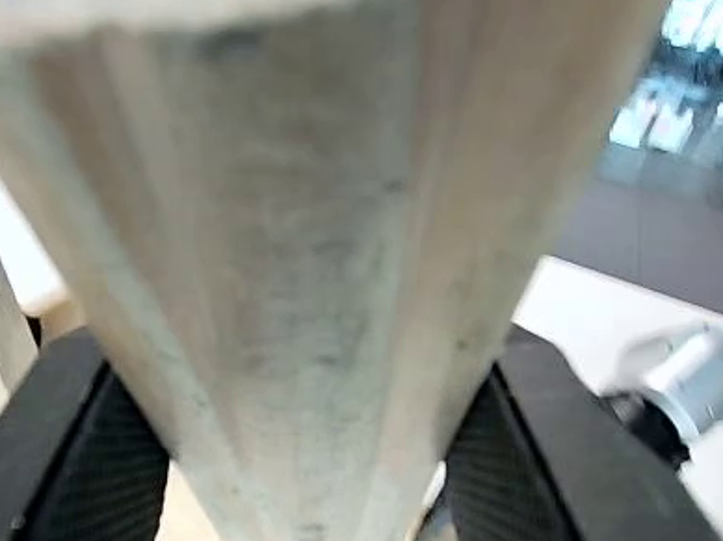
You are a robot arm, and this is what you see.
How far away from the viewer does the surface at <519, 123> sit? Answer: I'd estimate 46 millimetres.
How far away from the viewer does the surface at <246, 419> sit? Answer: I'd estimate 66 millimetres.
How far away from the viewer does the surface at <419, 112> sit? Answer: I'd estimate 43 millimetres.
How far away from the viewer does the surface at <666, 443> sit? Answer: I'd estimate 318 millimetres.
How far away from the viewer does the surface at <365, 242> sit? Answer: I'd estimate 50 millimetres.
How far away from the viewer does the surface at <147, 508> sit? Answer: I'd estimate 72 millimetres.
